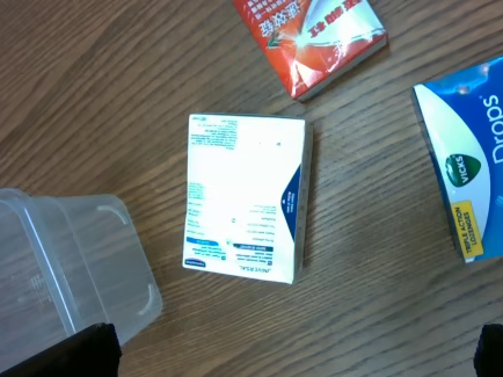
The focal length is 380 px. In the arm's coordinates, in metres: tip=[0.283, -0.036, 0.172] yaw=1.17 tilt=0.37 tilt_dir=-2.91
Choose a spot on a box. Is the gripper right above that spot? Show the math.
Box: pixel (500, 110)
Spot straight below the gripper: (350, 223)
Offset right in the picture ≈ 0.086 m
Offset up in the picture ≈ 0.074 m
Picture right, in the arm's axes = (cos(yaw), sin(yaw)) = (cos(1.17), sin(1.17)) = (0.390, 0.921)
Picture up, in the arm's axes = (-sin(yaw), cos(yaw)) = (-0.921, 0.390)
Move = offset right × picture right + offset up × picture up = 0.086 × (0.390, 0.921) + 0.074 × (-0.921, 0.390) = (-0.035, 0.108) m
Goal = tip + move = (0.283, -0.036) + (-0.035, 0.108) = (0.248, 0.072) m
Distance to move = √((-0.035)² + 0.108²) = 0.114 m
Lined up (within 0.02 m)? 0.114 ≥ 0.02, so no
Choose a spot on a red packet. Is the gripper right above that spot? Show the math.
Red packet: pixel (316, 35)
Spot straight below the gripper: (350, 223)
Offset right in the picture ≈ -0.021 m
Offset up in the picture ≈ 0.122 m
Picture right, in the arm's axes = (cos(yaw), sin(yaw)) = (cos(1.17), sin(1.17)) = (0.390, 0.921)
Picture up, in the arm's axes = (-sin(yaw), cos(yaw)) = (-0.921, 0.390)
Move = offset right × picture right + offset up × picture up = -0.021 × (0.390, 0.921) + 0.122 × (-0.921, 0.390) = (-0.121, 0.028) m
Goal = tip + move = (0.283, -0.036) + (-0.121, 0.028) = (0.162, -0.008) m
Distance to move = √((-0.121)² + 0.028²) = 0.124 m
Lined up (within 0.02 m)? 0.124 ≥ 0.02, so no
